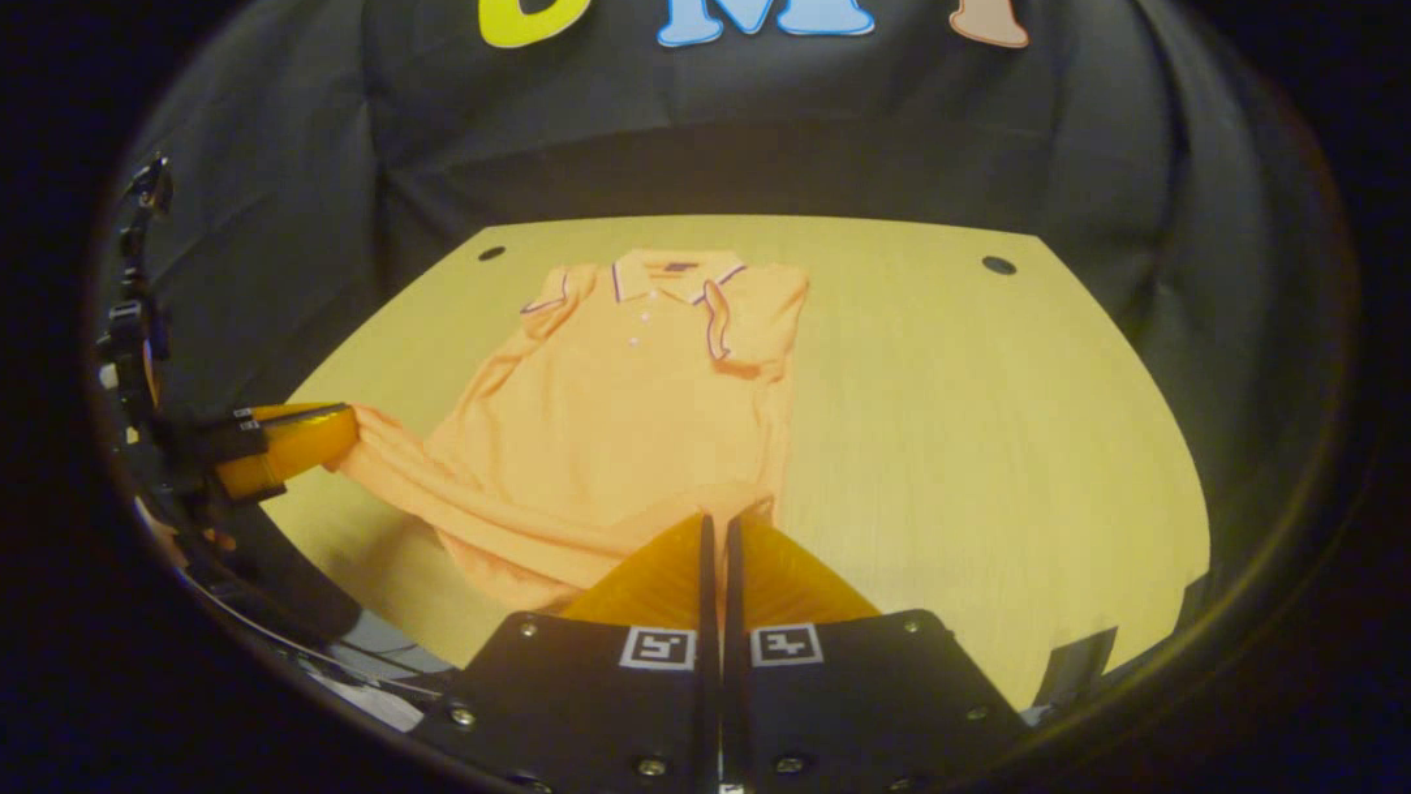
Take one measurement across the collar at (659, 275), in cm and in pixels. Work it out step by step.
Real size: about 15.6 cm
Edges: (612, 275), (730, 277)
Size in pixels = sqrt((730 - 612)^2 + (277 - 275)^2) = 118 px
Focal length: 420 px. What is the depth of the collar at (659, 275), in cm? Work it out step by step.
Depth = focal length * real size / size in pixels = 420 * 15.6 / 118 = 55.5 cm
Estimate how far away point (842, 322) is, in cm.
43.0
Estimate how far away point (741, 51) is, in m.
0.512
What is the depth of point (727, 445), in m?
0.312
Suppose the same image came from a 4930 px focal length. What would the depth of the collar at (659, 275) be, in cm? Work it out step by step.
Depth = focal length * real size / size in pixels = 4930 * 15.6 / 118 = 651.8 cm
